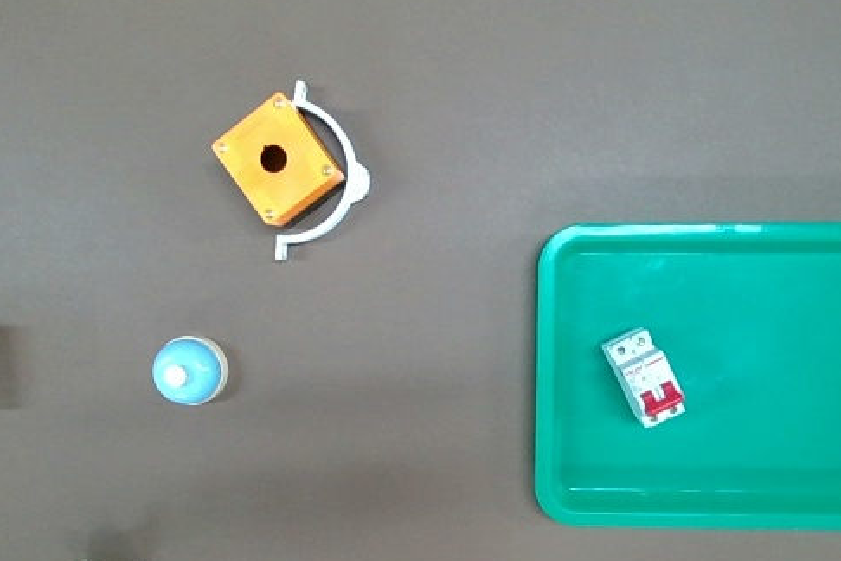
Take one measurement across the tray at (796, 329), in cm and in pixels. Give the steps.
Actual size: about 26.3 cm
Edges: (737, 527), (741, 224)
Size in the image = sqrt((741 - 737)^2 + (527 - 224)^2) = 303 px
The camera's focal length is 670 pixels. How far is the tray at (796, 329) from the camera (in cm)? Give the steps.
Distance = focal length * actual size / size in the image = 670 * 26.3 / 303 = 58.2 cm
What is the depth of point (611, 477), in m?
0.612
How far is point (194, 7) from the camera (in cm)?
57.4
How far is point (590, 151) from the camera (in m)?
0.572
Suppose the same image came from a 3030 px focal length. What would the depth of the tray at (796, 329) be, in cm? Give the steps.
Distance = focal length * actual size / size in the image = 3030 * 26.3 / 303 = 263.0 cm
